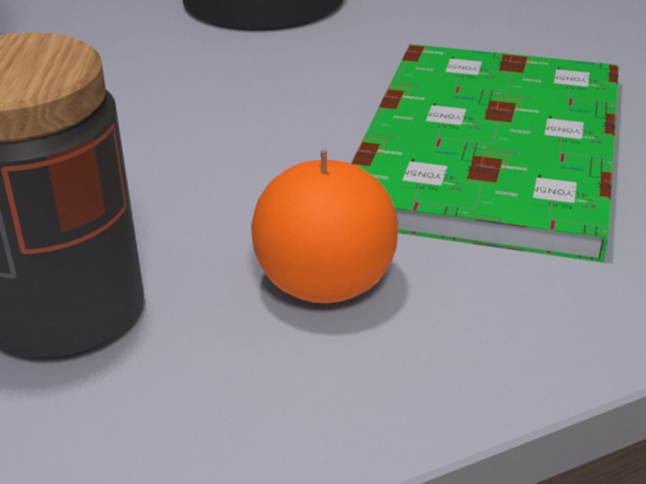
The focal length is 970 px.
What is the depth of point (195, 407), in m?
0.37
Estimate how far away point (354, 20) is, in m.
0.67
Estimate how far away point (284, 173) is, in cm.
40.5
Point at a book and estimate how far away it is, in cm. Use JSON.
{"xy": [497, 149], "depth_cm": 49.6}
